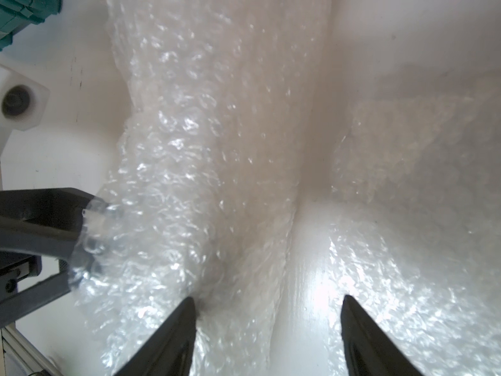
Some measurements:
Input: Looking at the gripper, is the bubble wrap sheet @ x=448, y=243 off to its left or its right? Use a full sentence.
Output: To reach the bubble wrap sheet @ x=448, y=243, the hand has to go right.
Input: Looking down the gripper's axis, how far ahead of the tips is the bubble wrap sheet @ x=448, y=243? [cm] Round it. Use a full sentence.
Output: Ignoring sideways offset, the bubble wrap sheet @ x=448, y=243 is ahead of the fingertips along the gripper's axis by 3 cm.
